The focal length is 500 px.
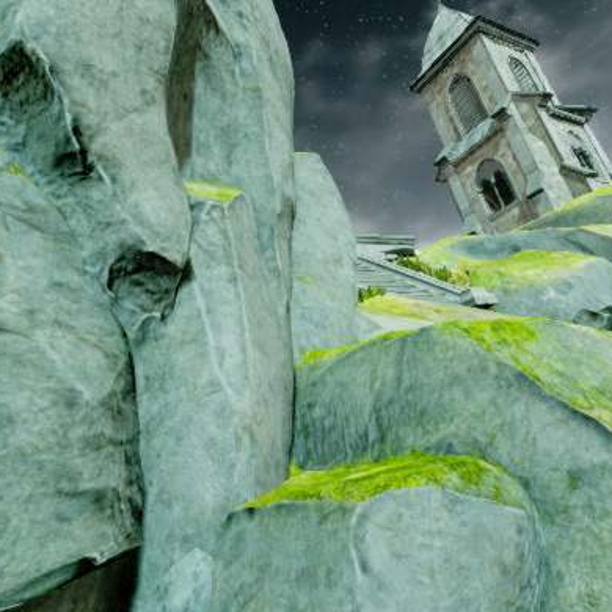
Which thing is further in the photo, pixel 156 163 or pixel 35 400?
pixel 156 163

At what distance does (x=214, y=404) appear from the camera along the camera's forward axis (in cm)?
280

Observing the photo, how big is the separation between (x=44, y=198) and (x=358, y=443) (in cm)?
233

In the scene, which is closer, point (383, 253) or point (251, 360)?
point (251, 360)

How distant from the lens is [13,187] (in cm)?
222

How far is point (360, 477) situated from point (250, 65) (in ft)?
11.9

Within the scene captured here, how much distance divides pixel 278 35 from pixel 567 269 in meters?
9.81

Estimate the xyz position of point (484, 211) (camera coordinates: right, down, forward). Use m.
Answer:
(9.44, -5.17, 26.51)

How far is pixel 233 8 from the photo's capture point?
473cm

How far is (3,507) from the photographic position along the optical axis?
1985 mm

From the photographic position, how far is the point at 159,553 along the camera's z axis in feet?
8.78

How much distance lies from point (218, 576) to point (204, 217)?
1979 mm

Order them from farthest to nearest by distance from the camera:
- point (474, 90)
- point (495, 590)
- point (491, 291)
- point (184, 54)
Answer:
1. point (474, 90)
2. point (491, 291)
3. point (184, 54)
4. point (495, 590)

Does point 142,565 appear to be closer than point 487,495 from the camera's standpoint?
No

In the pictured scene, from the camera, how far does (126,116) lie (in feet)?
8.85

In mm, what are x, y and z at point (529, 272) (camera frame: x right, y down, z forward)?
(5569, -913, 12648)

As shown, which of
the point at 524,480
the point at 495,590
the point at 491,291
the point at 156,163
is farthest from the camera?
the point at 491,291

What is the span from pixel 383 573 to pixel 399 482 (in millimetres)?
343

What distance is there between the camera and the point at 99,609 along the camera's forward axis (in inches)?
98.2

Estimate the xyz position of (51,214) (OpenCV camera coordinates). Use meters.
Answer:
(-1.25, -0.46, 2.40)

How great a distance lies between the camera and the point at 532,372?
9.18 feet

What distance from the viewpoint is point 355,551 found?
2.15 m

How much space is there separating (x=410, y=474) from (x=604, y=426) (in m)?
0.98
